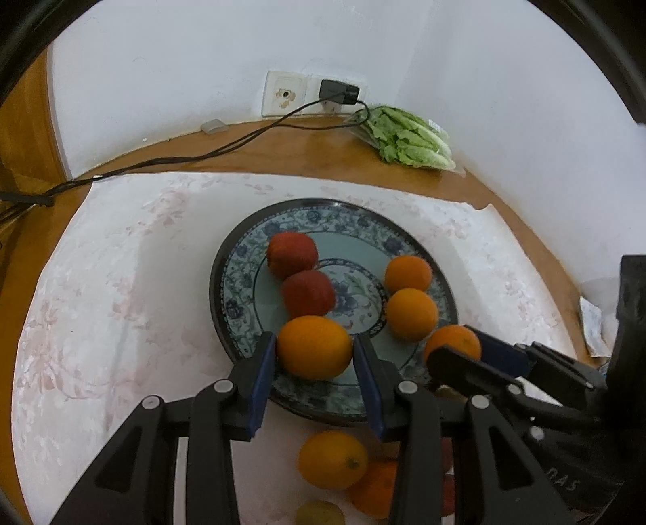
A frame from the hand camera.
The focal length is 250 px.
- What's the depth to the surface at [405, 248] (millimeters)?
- Somewhere near 203 mm.
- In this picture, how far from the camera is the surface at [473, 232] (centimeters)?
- Close to 28.1 cm.
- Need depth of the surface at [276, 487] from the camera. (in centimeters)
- I'd say 9.1 cm.
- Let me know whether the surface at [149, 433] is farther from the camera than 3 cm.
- Yep.
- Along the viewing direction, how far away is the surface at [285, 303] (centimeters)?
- Looks like 14.1 cm.
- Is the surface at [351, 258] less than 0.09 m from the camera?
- Nope.
